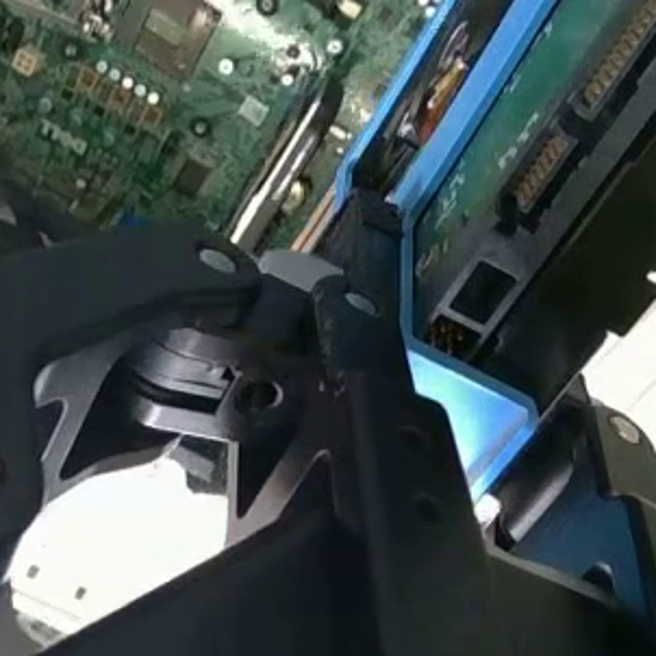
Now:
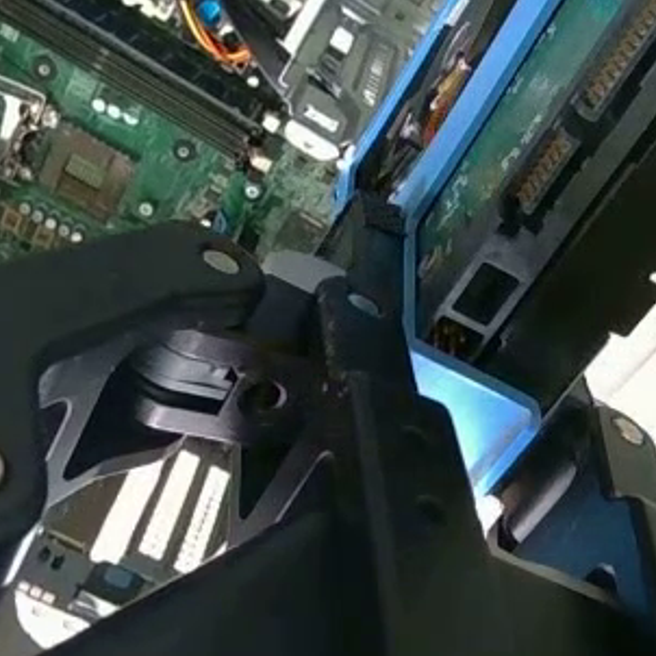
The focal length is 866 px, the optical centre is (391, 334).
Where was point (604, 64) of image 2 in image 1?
moved
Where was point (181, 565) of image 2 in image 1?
hidden
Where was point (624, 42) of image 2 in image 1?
moved
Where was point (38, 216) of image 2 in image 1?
[114, 75]
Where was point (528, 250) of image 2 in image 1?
moved
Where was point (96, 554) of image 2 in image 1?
hidden
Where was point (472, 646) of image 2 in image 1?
on the gripper
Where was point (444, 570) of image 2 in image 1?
on the gripper
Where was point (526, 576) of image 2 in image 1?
on the gripper
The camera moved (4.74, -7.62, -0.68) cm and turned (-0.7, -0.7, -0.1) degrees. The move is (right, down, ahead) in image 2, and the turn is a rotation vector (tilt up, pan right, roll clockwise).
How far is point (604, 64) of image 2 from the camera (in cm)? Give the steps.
In image 1: it moved, so can't triangulate
Depth ≈ 11.2 cm
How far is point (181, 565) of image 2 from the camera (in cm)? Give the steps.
In image 1: hidden, so can't triangulate
Depth ≈ 44.9 cm
